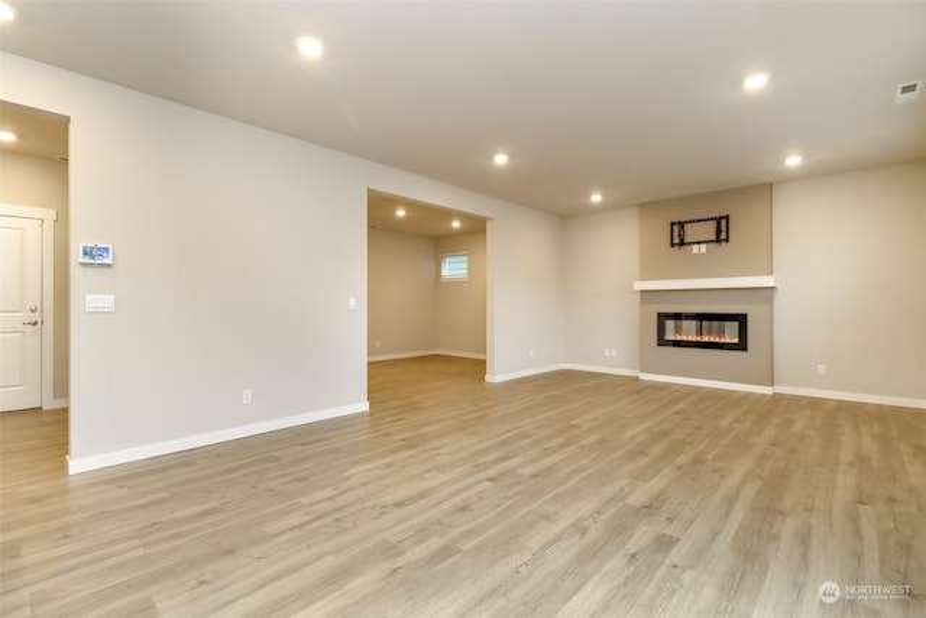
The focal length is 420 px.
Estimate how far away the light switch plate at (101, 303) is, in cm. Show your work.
Edges: (84, 303), (115, 303)
Real size ≈ 22.3 cm
Size in the image = 115 - 84 = 31 px
Distance from the camera = focal length * real size / size in the image = 420 * 22.3 / 31 = 302.1 cm
